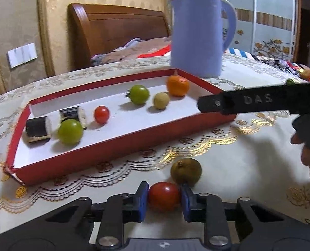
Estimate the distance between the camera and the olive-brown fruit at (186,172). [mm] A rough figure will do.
168 mm

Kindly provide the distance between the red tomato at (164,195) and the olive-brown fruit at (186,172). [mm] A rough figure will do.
48 mm

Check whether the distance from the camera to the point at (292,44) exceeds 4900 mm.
nope

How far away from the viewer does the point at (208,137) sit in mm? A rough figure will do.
246 mm

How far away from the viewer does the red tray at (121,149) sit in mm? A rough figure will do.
206 mm

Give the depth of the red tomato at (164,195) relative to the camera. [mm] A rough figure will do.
126 mm

